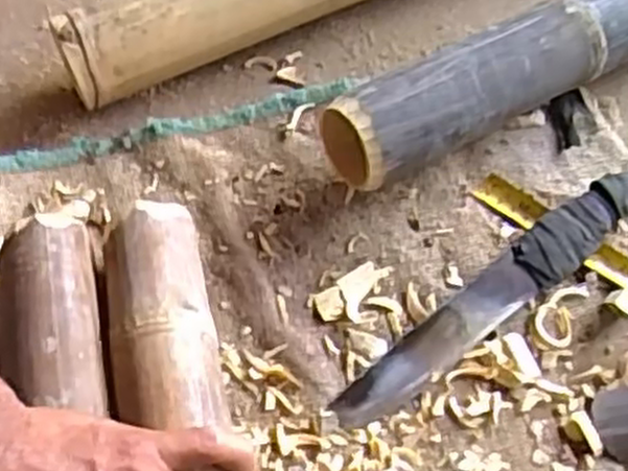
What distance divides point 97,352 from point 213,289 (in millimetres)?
99

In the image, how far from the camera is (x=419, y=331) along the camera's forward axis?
524 mm

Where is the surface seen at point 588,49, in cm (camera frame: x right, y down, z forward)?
(18.3, -12.5, 56.1)

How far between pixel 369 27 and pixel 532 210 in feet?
0.635

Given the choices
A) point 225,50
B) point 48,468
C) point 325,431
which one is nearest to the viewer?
point 48,468

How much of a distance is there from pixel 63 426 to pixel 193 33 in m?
0.294

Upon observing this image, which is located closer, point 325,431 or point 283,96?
point 325,431

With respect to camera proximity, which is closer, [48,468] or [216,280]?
[48,468]

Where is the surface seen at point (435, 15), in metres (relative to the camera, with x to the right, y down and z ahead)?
(0.096, -0.175, 0.656)

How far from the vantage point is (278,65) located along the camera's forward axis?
62.3 centimetres

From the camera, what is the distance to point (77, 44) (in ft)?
1.793

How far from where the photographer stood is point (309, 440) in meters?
0.491

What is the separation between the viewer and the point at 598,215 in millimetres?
550

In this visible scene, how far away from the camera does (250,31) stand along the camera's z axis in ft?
1.945

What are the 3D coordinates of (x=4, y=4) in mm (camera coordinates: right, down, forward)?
(-247, -184, 639)

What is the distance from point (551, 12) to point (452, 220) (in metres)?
0.155

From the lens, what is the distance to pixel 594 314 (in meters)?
0.537

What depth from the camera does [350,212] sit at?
565mm

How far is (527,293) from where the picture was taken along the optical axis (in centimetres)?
53.1

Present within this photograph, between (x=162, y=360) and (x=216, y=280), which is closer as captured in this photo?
(x=162, y=360)

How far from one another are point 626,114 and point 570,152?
0.209 feet

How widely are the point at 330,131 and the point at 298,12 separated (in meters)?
0.122

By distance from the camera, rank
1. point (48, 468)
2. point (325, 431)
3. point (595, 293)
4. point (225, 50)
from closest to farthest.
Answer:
point (48, 468) < point (325, 431) < point (595, 293) < point (225, 50)
